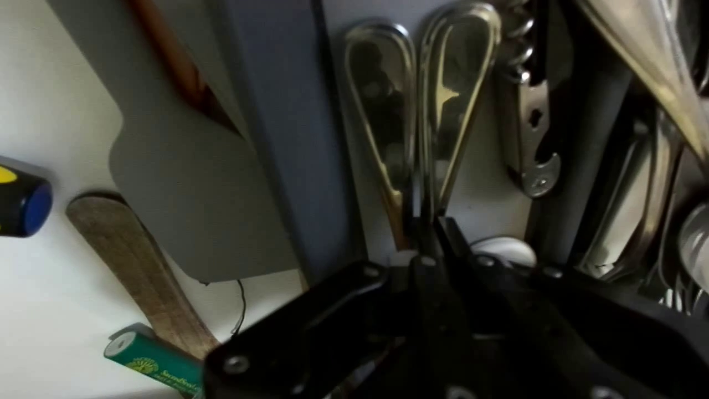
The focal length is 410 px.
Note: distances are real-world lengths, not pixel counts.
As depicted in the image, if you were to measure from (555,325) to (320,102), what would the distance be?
91 millimetres

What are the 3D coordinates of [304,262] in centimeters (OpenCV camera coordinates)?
(-1.8, 2.1, 13.9)

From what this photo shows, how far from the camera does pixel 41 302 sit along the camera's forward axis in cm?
21.2

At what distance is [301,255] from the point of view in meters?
0.136

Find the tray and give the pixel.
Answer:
(282,111)

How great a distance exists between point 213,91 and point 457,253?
9.5cm

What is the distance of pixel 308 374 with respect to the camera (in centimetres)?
8.8

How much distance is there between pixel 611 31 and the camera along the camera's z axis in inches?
4.76

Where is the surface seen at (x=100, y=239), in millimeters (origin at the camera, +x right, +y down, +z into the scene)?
(-115, 17, 181)

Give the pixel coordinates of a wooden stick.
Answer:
(140, 266)

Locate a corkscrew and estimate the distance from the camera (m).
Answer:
(529, 105), 0.139 m

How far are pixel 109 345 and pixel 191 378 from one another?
0.189 metres

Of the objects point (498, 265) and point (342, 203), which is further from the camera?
point (342, 203)

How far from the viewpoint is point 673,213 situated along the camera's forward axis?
0.179 m

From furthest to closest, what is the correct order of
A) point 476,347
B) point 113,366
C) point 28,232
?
point 113,366 → point 28,232 → point 476,347

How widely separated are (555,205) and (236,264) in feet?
0.486

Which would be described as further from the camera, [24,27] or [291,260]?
[291,260]

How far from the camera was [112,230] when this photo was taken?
17.9 centimetres

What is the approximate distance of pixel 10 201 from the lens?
5.57 inches

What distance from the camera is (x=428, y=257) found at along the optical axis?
12.9cm
